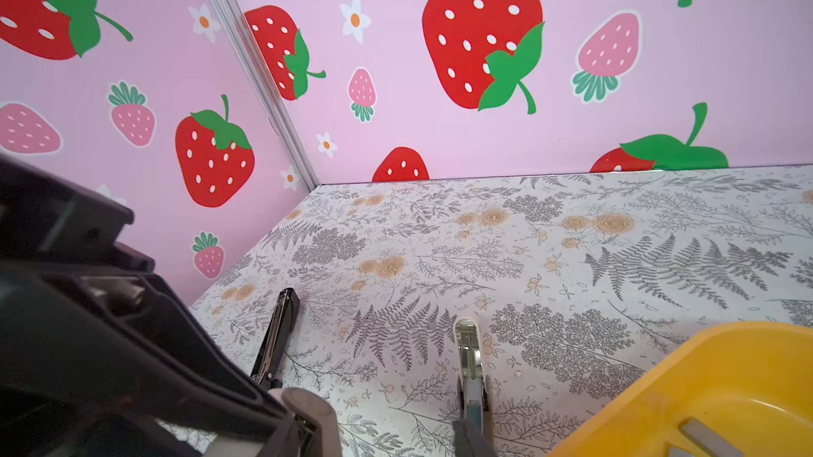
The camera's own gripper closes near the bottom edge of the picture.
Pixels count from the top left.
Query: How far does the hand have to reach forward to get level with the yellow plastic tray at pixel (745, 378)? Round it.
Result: 9 cm
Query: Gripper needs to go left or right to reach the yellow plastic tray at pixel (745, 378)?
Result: Right
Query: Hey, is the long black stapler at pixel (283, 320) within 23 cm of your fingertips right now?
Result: No
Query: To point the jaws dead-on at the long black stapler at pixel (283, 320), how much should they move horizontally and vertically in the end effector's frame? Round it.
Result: 12 cm to the left, then 18 cm down
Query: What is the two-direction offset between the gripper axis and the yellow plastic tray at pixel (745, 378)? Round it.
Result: 26 cm to the right, then 8 cm down
